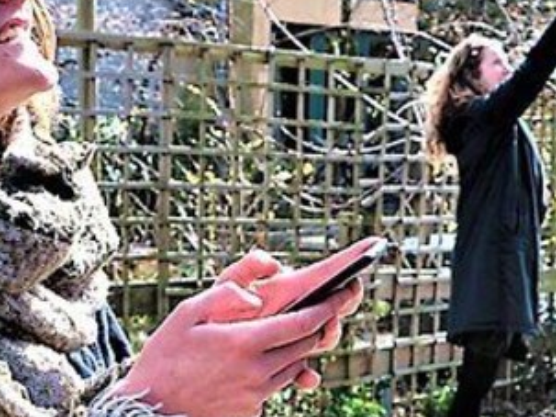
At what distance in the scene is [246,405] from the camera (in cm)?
127

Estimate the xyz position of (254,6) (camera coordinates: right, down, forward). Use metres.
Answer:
(-0.13, -1.14, 7.75)

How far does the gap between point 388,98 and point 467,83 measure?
41.0 inches

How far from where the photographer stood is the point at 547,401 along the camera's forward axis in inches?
311

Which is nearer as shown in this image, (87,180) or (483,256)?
(87,180)

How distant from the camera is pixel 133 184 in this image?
568 cm

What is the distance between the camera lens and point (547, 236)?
7.86 meters

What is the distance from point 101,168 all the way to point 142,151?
18 centimetres

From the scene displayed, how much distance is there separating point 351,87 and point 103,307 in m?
5.06

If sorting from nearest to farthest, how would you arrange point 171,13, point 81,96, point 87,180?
point 87,180, point 81,96, point 171,13

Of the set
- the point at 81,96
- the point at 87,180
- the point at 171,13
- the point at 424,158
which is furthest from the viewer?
the point at 171,13

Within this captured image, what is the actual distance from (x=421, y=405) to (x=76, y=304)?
5.75 meters

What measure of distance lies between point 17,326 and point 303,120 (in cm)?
505

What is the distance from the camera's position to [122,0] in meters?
14.6

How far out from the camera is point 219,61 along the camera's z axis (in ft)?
19.8

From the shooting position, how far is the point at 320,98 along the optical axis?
6861 mm

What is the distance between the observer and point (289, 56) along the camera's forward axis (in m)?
6.16

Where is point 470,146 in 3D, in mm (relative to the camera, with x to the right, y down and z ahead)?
(808, -260, 5623)

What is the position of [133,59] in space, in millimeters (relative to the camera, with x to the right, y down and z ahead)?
(-607, -620, 5715)

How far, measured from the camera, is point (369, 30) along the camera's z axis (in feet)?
45.5

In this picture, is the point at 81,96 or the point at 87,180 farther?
the point at 81,96

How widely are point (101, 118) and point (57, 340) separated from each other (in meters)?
4.46
